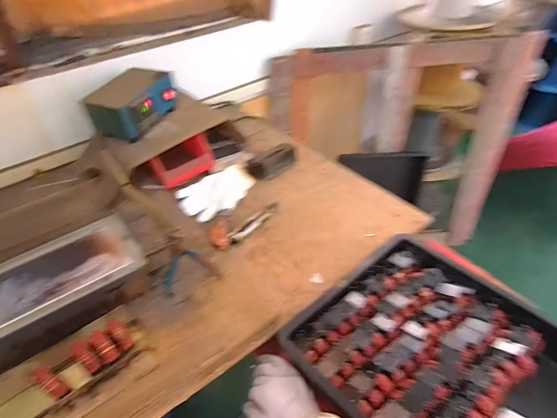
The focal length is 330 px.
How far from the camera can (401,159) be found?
1445mm

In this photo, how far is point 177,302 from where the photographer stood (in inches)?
23.59

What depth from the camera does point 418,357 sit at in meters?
0.566

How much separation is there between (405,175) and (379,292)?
3.010 ft

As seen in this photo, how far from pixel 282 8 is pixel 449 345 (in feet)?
3.718

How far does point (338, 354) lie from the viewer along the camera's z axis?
560 mm

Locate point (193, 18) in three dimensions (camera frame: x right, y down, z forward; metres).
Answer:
(-0.278, -0.598, 1.080)

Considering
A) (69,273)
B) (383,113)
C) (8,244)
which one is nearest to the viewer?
(69,273)

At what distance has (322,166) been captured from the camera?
37.73 inches

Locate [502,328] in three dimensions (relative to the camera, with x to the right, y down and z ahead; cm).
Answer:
(37.4, 20.7, 60.7)

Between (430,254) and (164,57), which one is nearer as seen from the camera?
(430,254)

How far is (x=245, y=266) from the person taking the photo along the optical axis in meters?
0.686

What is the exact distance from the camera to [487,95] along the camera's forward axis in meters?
1.527

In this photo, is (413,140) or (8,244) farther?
(413,140)

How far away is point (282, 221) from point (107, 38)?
28.98 inches

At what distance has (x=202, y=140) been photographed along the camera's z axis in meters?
0.890

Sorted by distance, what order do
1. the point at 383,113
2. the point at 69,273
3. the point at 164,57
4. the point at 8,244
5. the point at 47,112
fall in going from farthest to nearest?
the point at 383,113 > the point at 164,57 > the point at 47,112 > the point at 8,244 > the point at 69,273

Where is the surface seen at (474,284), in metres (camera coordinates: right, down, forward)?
(0.362, 0.147, 0.673)

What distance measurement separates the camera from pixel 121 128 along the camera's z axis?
813 mm

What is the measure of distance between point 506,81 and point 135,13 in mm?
1336

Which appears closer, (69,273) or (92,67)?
(69,273)

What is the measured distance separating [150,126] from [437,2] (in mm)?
1312

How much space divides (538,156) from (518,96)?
1.984 ft
